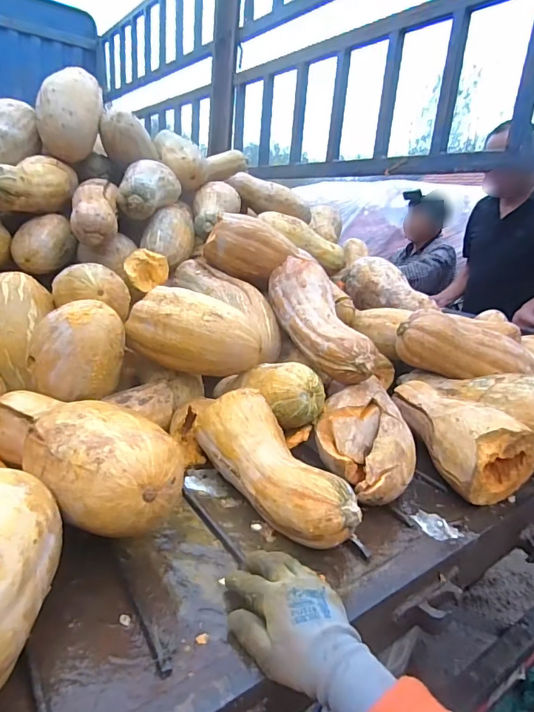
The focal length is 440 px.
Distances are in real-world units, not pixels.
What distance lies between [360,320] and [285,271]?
237 mm

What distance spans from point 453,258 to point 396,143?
0.665 metres

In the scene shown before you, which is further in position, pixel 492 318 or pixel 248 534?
pixel 492 318

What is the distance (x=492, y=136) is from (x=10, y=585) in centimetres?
189.8

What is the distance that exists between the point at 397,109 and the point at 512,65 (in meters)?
0.427

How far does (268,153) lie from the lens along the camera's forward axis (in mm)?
2121

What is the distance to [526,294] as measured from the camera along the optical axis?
173.3 centimetres

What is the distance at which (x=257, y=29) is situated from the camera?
219.0cm

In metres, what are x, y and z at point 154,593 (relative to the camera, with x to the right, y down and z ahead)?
(-0.112, 0.236, 0.435)

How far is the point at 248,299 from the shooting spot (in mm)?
857

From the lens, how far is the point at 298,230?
124.3 cm

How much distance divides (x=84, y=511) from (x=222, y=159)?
4.066 feet

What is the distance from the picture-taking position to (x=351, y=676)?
1.126ft

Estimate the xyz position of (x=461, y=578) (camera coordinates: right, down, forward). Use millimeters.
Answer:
(243, 278, 545)

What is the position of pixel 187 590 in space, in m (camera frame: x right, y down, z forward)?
(-0.081, 0.239, 0.445)

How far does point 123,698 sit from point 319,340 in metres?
0.529

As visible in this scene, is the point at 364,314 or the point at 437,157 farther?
the point at 437,157

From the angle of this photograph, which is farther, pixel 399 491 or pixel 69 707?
pixel 399 491

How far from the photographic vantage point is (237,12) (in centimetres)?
222.4

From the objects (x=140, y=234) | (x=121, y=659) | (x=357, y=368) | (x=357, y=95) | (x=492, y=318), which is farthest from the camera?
(x=357, y=95)

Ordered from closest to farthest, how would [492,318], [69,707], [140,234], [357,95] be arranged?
[69,707], [140,234], [492,318], [357,95]

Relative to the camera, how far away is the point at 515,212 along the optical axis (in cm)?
170.6

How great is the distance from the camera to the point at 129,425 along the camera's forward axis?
45.3 centimetres
